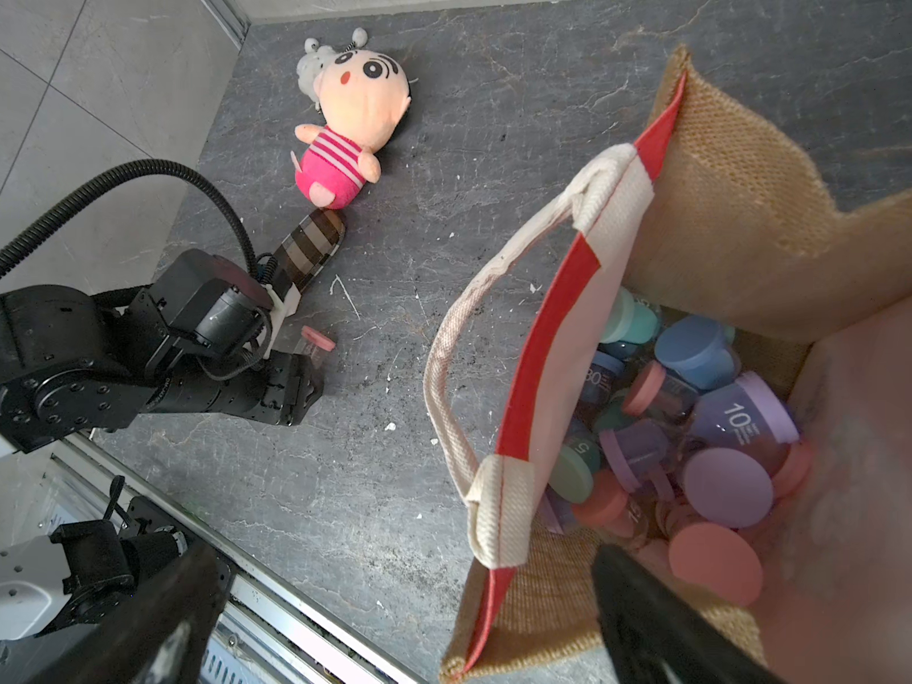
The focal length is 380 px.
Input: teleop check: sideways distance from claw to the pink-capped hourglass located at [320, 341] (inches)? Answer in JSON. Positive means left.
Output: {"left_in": 4.6}
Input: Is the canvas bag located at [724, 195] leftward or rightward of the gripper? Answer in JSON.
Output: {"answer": "right"}
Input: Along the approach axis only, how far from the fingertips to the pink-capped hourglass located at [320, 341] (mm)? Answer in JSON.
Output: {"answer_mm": 352}
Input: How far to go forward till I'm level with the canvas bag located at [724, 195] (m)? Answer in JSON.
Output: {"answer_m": 0.113}
